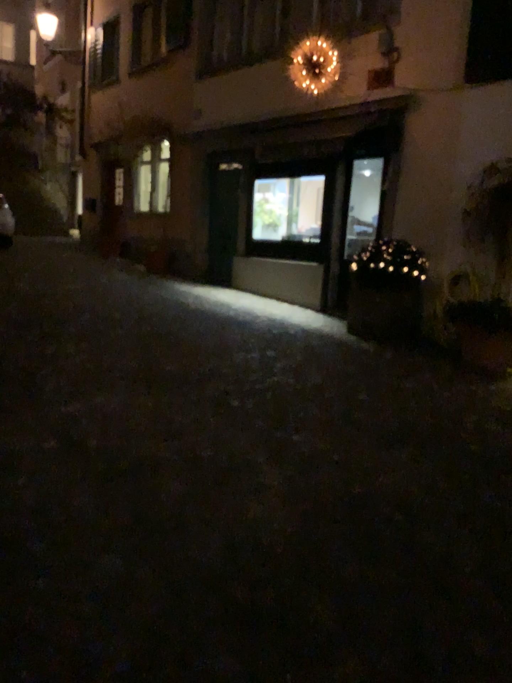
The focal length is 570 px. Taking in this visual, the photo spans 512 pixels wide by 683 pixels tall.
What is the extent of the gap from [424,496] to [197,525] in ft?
3.86

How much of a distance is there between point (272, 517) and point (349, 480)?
0.60 metres

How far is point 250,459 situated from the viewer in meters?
3.22

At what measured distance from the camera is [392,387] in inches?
189

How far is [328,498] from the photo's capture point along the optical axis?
2840 mm

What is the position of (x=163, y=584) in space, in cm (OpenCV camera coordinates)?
(-34, 92, 212)

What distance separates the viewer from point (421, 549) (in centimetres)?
243

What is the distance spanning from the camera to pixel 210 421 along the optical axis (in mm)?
3727

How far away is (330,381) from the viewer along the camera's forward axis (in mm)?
4812

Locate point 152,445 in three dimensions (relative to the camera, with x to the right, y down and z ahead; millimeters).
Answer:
(-590, 639, 3285)

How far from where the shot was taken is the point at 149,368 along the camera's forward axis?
471cm

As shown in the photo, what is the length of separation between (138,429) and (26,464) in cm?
74

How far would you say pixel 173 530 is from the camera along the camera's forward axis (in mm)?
2471

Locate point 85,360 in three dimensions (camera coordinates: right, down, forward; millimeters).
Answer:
(-1411, 218, 4773)

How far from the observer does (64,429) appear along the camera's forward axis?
3420 millimetres
